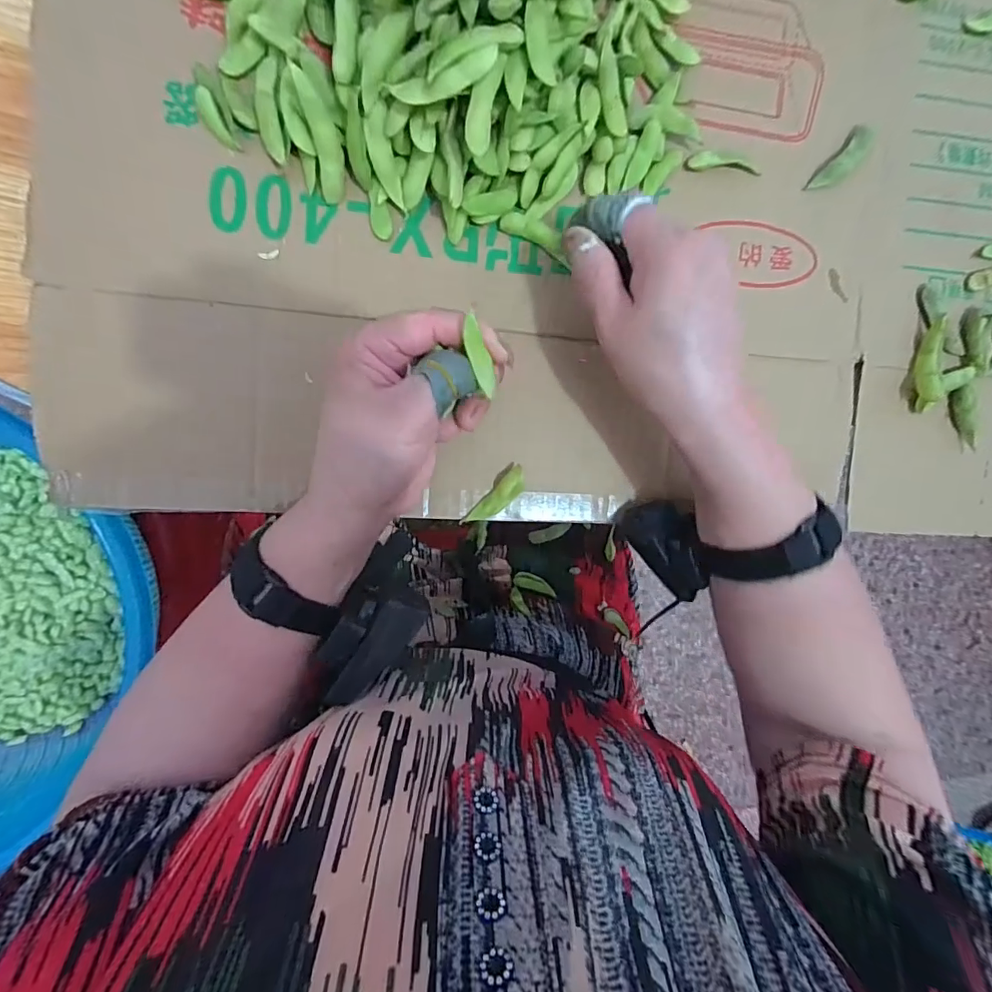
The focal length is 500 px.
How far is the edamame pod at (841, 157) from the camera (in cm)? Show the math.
Opposite edges: (867, 126), (810, 191)
Actual size: about 5.8 cm
Size in the image = sqrt((867 - 810)^2 + (191 - 126)^2) = 86 px
Depth = focal length * actual size / size in the image = 500 * 5.8 / 86 = 33.7 cm
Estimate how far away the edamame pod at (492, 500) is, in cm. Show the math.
Opposite edges: (519, 465), (465, 523)
Actual size: about 4.9 cm
Size in the image = sqrt((519 - 465)^2 + (523 - 465)^2) = 79 px
Depth = focal length * actual size / size in the image = 500 * 4.9 / 79 = 31.0 cm
